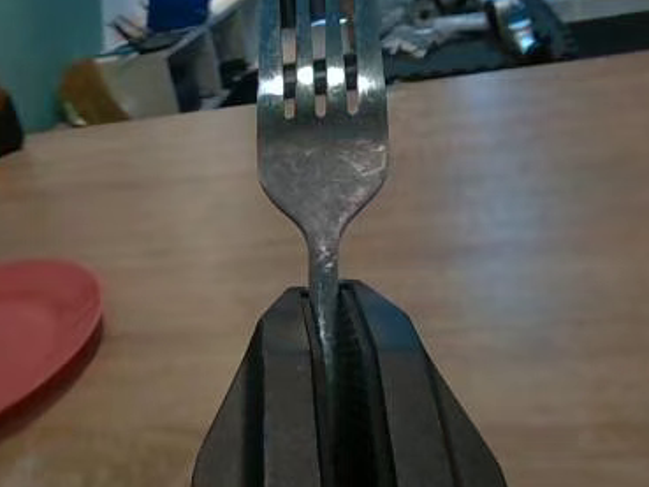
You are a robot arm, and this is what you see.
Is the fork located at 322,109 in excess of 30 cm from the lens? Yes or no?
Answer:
no
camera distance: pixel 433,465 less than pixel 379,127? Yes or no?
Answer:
yes
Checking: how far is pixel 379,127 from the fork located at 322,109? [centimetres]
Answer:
1.2
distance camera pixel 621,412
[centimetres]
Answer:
33.5
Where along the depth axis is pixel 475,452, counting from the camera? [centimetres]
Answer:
7.8
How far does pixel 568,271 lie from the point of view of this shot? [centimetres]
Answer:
44.3
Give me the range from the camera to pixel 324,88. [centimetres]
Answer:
12.9
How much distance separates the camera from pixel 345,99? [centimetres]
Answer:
12.6
